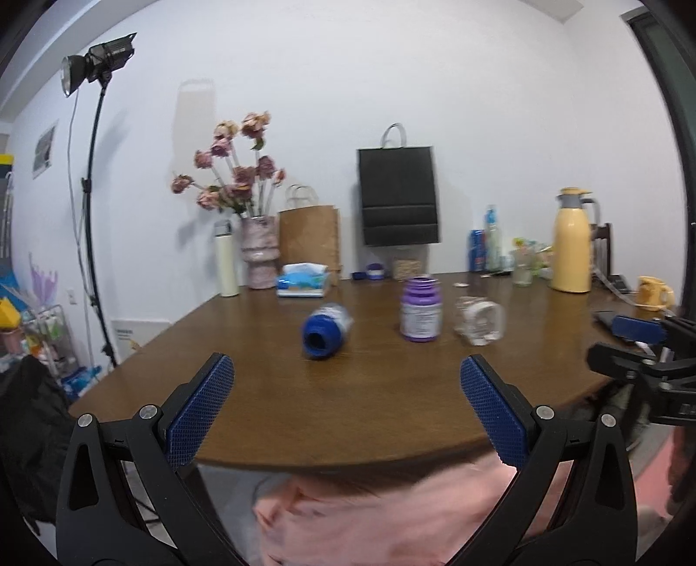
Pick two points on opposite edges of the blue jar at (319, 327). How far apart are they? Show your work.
Actual size: about 6.1 cm
Edge pixels: (306, 320), (343, 341)
Apparent size = sqrt((343 - 306)^2 + (341 - 320)^2) = 43 px
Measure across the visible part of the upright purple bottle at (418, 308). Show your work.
Actual size: about 6.6 cm
Edge pixels: (400, 308), (441, 308)
Apparent size = 441 - 400 = 41 px
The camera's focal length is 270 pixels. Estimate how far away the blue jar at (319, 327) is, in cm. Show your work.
Distance from the camera = focal length * actual size / apparent size = 270 * 6.1 / 43 = 38.3 cm
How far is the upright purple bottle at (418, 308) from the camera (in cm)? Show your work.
Distance from the camera = focal length * actual size / apparent size = 270 * 6.6 / 41 = 43.5 cm
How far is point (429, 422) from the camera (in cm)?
23.0
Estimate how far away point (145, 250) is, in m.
0.904
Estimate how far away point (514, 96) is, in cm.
85.0
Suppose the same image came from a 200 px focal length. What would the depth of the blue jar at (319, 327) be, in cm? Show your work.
Distance from the camera = focal length * actual size / apparent size = 200 * 6.1 / 43 = 28.4 cm
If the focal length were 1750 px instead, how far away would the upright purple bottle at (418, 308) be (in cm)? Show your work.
Distance from the camera = focal length * actual size / apparent size = 1750 * 6.6 / 41 = 281.7 cm
